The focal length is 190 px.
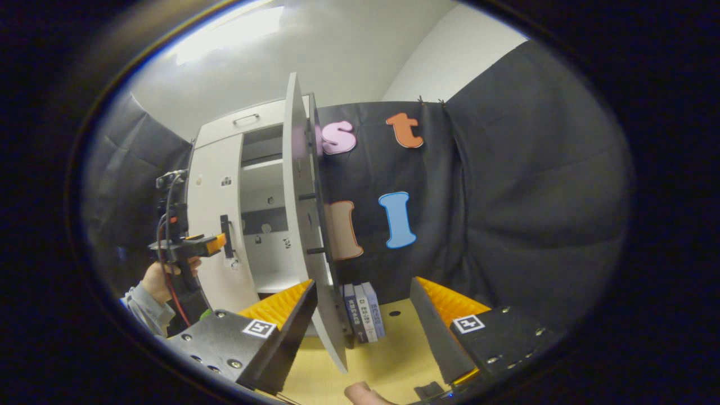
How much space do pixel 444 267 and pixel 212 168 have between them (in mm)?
1200

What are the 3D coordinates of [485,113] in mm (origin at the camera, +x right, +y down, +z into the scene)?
(625, -533, 625)

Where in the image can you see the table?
[388,360]

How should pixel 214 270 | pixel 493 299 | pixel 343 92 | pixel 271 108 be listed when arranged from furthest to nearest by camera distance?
pixel 343 92 → pixel 493 299 → pixel 271 108 → pixel 214 270

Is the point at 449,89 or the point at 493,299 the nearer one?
the point at 493,299

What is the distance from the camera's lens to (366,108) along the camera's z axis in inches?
38.07

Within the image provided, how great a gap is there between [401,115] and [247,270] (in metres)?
1.143

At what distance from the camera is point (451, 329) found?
0.064 meters

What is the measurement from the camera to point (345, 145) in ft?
2.982

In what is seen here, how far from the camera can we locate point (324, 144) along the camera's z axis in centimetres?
90.7

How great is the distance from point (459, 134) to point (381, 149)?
0.481 meters

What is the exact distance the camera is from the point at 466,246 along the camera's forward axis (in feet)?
2.852

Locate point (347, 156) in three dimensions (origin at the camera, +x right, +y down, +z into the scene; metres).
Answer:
(-0.069, -0.295, 0.899)

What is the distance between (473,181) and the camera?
2.655 feet

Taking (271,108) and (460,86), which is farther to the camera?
(460,86)

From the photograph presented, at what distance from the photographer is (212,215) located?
0.423 meters

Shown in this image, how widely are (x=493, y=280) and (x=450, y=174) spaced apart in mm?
684

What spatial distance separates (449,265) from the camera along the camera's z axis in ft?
2.882
